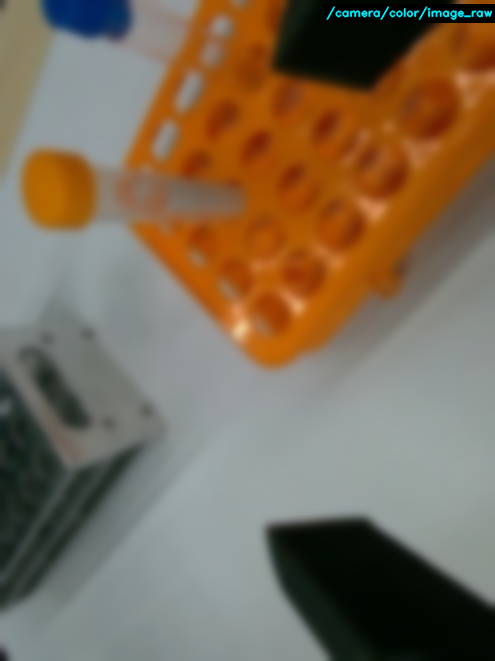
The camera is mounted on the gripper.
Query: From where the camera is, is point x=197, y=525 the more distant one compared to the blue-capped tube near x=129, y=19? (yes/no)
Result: yes
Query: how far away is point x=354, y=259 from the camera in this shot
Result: 16 centimeters
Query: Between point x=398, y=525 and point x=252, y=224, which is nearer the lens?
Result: point x=252, y=224
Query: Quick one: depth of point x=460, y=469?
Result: 20 centimeters
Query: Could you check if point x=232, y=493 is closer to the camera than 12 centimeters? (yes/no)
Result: no
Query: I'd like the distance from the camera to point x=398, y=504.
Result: 21 centimeters
